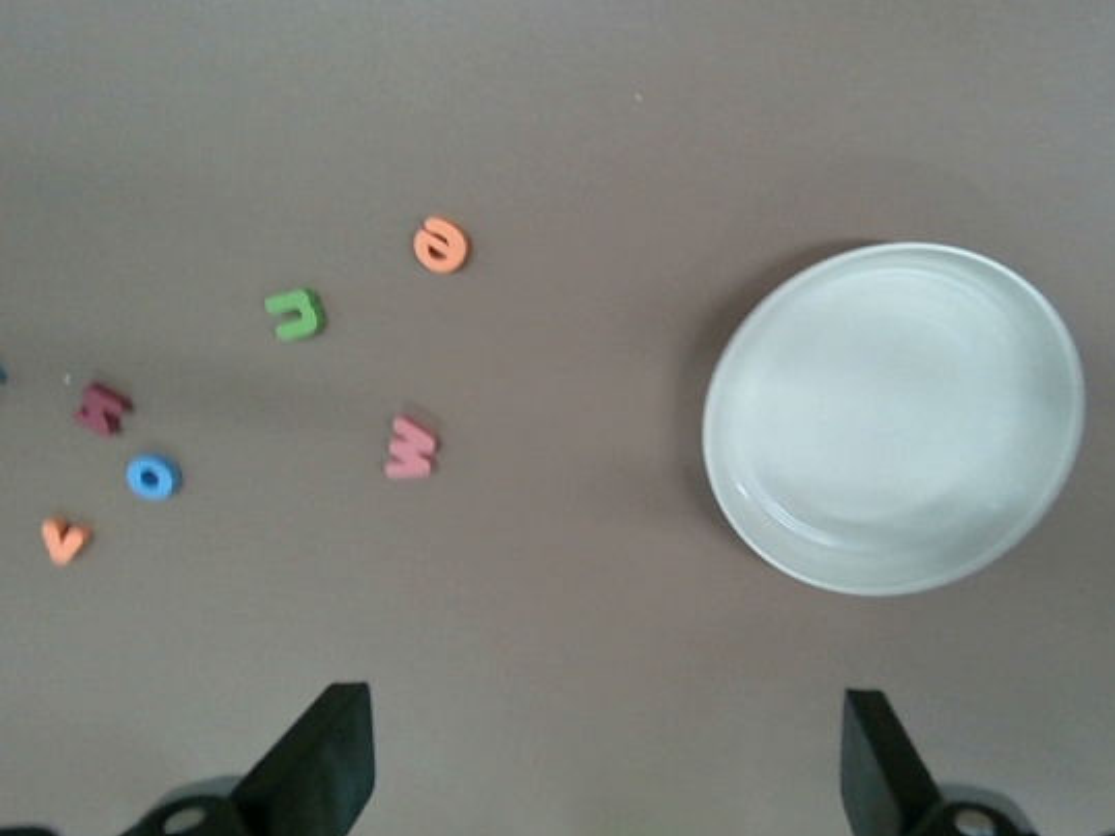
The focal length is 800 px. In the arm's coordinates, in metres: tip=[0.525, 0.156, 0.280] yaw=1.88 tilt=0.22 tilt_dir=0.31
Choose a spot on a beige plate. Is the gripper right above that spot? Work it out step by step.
Beige plate: at (894, 421)
Going straight down, the gripper lands at: (640, 352)
Error right in the picture ≈ 0.139 m
Error up in the picture ≈ -0.039 m
Picture right, in the arm's axes = (cos(yaw), sin(yaw)) = (cos(1.88), sin(1.88)) = (-0.304, 0.953)
Picture up, in the arm's axes = (-sin(yaw), cos(yaw)) = (-0.953, -0.304)
Move = error right × picture right + error up × picture up = 0.139 × (-0.304, 0.953) + (-0.039) × (-0.953, -0.304) = (-0.005, 0.144) m
Goal = tip + move = (0.525, 0.156) + (-0.005, 0.144) = (0.520, 0.300) m
Distance to move = √((-0.005)² + 0.144²) = 0.144 m
Lined up (within 0.02 m)? 0.144 ≥ 0.02, so no
